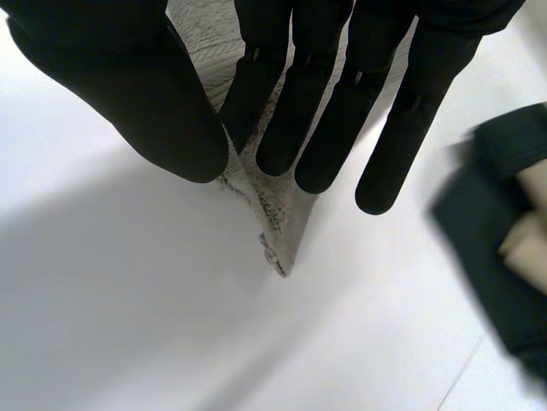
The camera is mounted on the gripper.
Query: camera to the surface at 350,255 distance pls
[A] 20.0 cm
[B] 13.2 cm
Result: A
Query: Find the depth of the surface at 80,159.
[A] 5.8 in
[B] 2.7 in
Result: A
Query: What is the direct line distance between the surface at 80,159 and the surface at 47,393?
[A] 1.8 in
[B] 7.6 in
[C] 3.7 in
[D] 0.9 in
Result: C
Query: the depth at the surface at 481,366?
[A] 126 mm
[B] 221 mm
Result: B
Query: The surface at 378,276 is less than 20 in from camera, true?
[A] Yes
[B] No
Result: A
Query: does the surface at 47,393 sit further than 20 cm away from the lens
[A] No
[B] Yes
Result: A
